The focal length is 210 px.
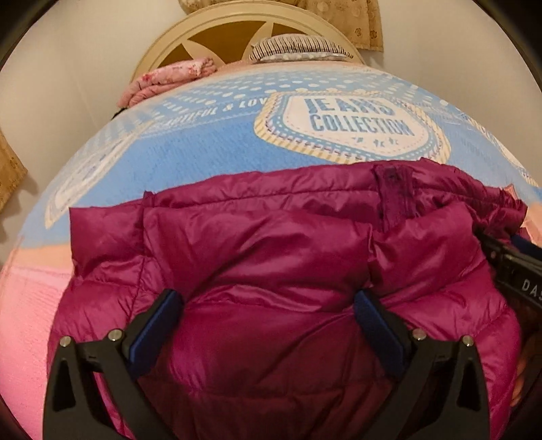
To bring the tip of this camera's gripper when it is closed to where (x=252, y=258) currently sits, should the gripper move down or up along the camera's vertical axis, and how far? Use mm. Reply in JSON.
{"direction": "up", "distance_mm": 22}

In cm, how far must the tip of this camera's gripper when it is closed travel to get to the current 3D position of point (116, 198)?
22.5

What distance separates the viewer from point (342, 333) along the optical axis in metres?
0.086

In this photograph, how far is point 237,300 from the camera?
3.91 inches

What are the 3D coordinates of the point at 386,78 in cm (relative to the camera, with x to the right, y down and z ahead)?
(45.5, -57.4, 51.8)

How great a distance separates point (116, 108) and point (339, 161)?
2000mm

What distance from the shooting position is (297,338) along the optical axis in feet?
0.279

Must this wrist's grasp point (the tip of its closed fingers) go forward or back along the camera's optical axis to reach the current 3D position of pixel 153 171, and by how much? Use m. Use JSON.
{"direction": "forward", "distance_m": 0.109}

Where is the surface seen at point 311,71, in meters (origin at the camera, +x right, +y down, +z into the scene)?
(0.171, -0.591, 0.585)

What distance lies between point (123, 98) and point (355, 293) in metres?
1.360

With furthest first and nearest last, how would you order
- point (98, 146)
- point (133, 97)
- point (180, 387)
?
point (133, 97) > point (98, 146) > point (180, 387)

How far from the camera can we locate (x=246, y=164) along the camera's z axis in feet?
0.707

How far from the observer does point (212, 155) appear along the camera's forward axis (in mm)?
240

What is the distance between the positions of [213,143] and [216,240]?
211mm

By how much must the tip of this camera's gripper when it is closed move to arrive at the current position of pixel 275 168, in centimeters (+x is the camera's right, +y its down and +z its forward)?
(1.1, -9.9, 7.4)

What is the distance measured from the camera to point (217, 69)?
101.8cm

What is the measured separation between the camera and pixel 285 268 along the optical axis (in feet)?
0.311

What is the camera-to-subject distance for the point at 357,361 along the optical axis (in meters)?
0.075

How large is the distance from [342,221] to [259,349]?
7.2 cm

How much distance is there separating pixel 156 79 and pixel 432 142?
117.9cm

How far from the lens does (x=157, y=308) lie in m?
0.082

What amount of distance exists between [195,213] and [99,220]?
8.7 centimetres

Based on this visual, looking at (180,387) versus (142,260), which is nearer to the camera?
(180,387)

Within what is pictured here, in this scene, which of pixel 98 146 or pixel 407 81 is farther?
pixel 407 81

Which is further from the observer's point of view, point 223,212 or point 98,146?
point 98,146

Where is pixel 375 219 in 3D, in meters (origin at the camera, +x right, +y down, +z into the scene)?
(0.061, -0.006, 0.102)

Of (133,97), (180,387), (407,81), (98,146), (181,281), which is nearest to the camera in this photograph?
(180,387)
